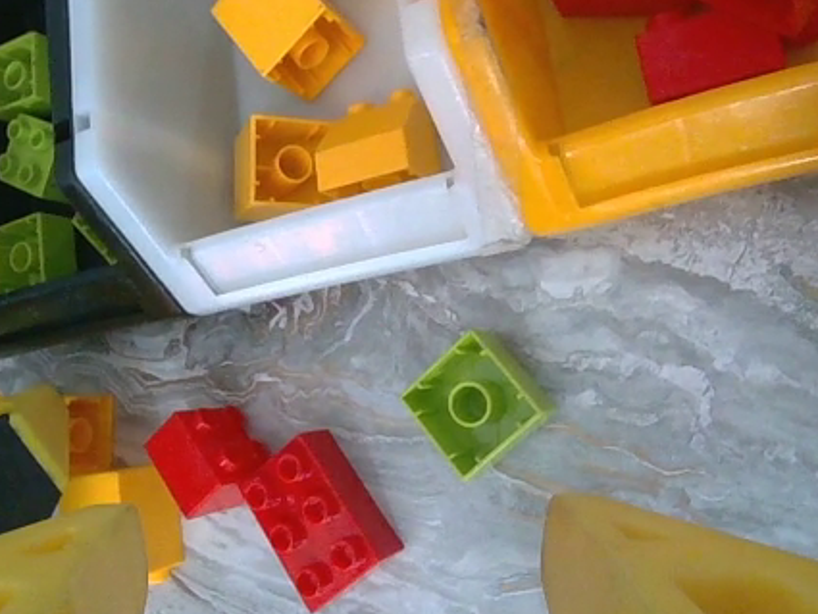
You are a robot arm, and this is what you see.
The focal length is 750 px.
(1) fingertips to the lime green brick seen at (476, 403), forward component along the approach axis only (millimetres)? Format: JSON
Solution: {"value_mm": 113}
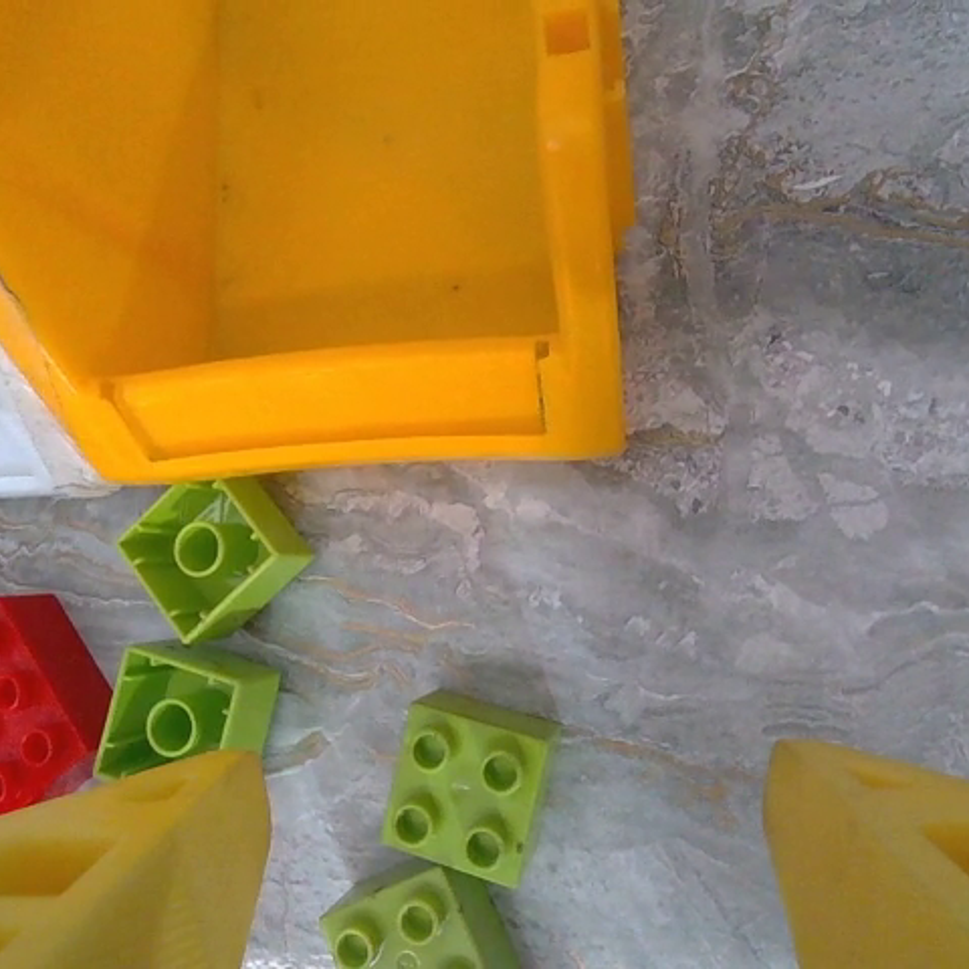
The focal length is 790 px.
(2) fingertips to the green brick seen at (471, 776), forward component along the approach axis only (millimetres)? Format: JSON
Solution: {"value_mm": 55}
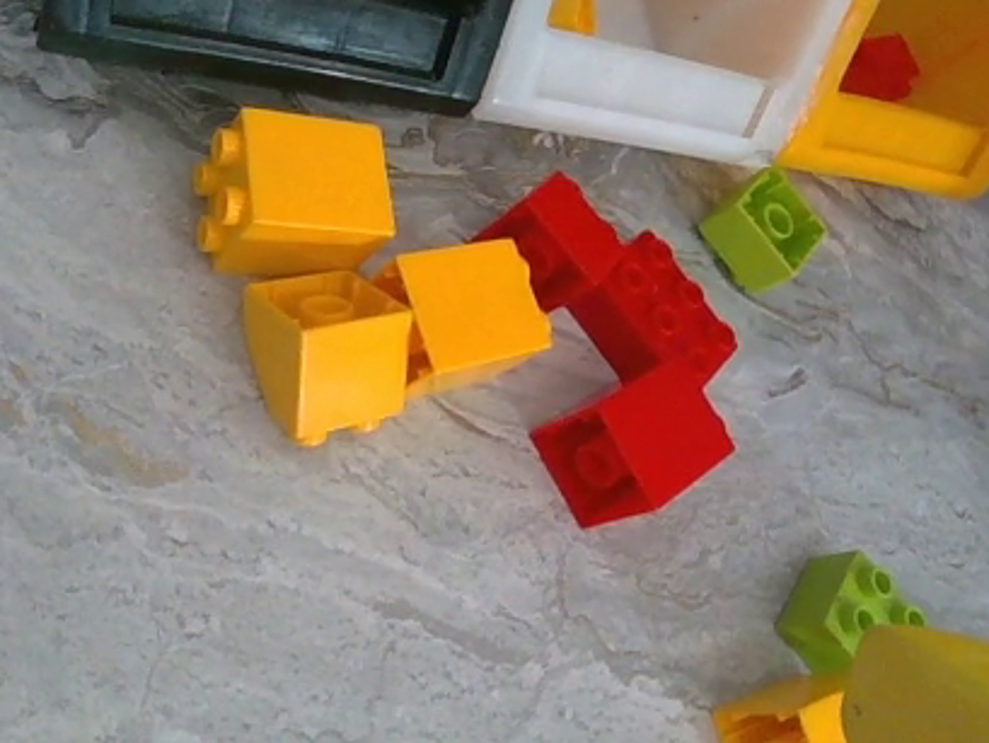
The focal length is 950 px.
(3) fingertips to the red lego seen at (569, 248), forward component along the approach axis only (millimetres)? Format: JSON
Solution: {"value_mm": 180}
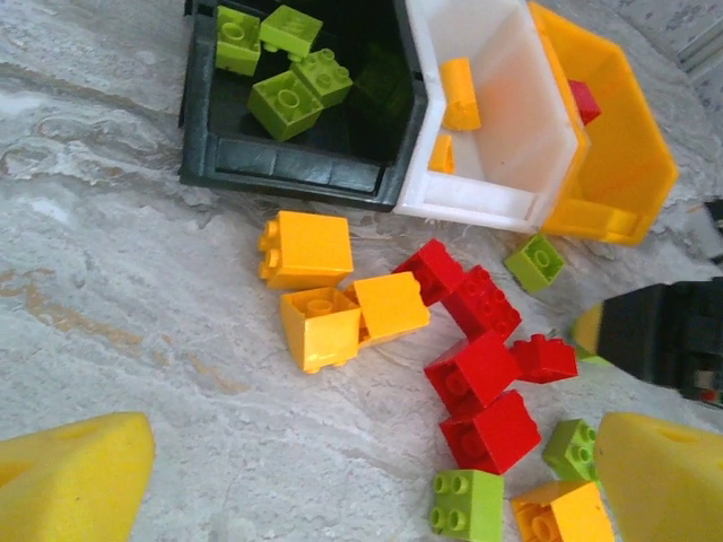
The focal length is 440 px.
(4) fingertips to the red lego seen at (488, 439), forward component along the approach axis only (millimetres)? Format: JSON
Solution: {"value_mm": 103}
